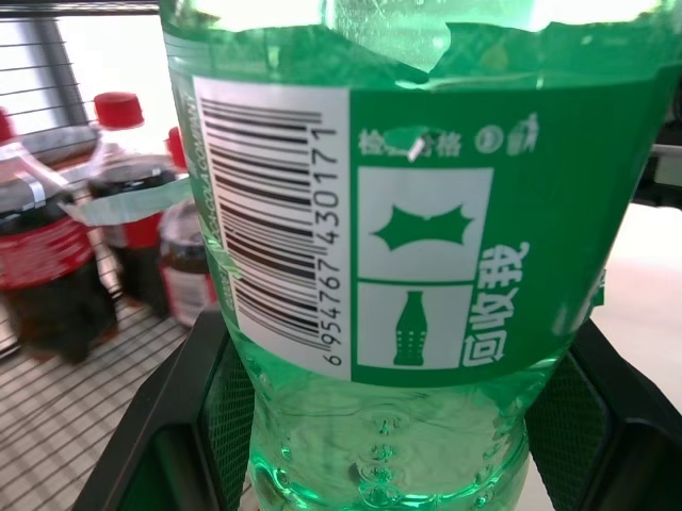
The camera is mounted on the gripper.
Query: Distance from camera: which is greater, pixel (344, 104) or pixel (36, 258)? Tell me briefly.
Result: Pixel (36, 258), by depth.
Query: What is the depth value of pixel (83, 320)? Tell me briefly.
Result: Looks like 10.7 in.
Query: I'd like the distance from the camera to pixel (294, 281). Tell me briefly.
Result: Looks like 2.2 in.
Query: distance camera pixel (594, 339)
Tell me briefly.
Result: Maybe 2.7 in.
